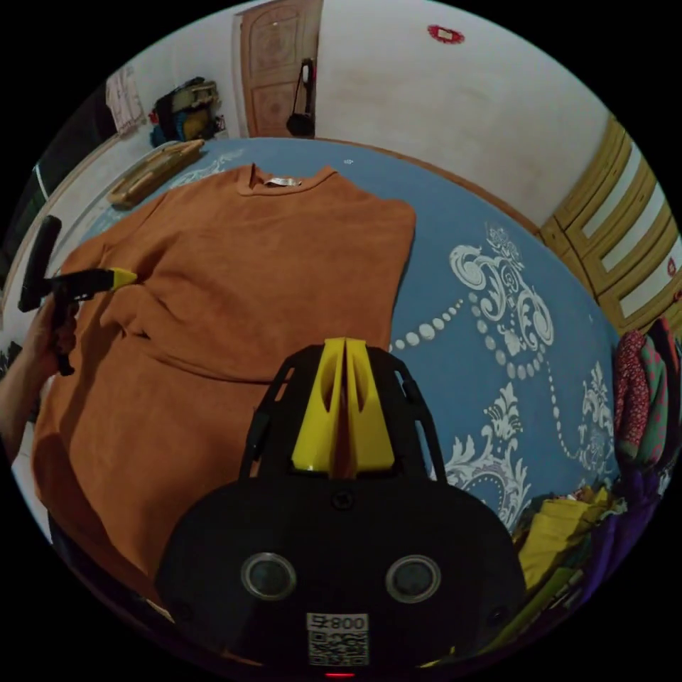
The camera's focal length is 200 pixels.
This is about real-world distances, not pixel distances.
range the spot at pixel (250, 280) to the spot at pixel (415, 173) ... 55.5cm
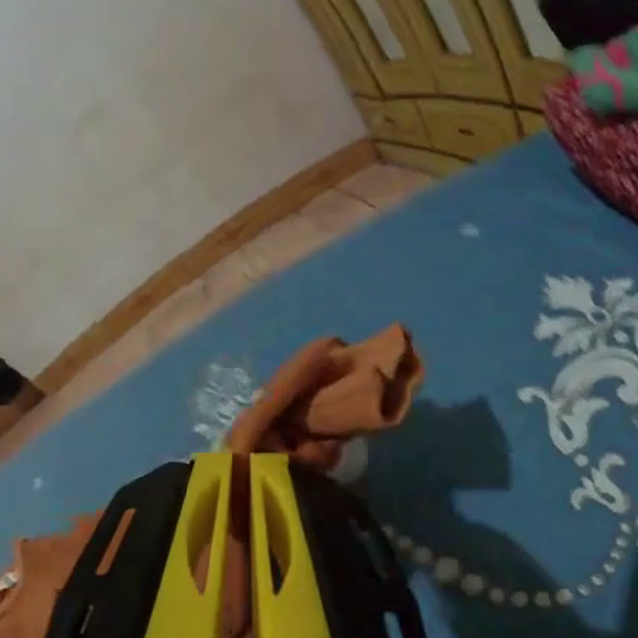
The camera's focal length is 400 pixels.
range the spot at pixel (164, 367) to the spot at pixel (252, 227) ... 205.9cm
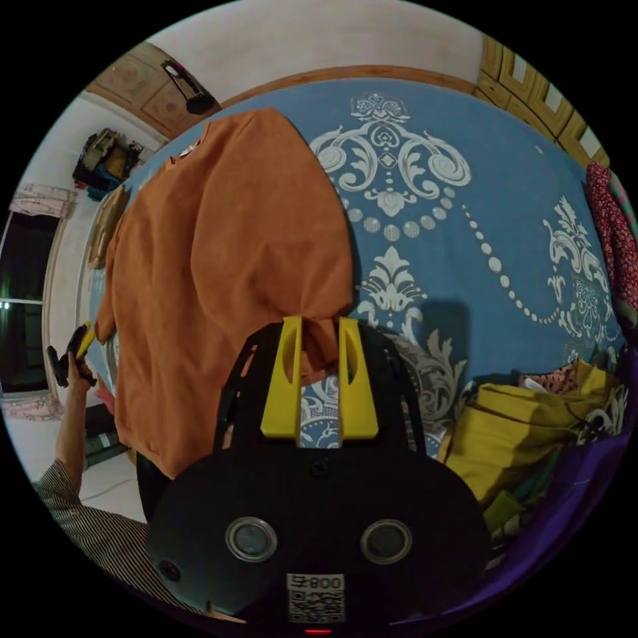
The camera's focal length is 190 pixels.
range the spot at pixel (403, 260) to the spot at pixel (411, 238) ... 3.5cm
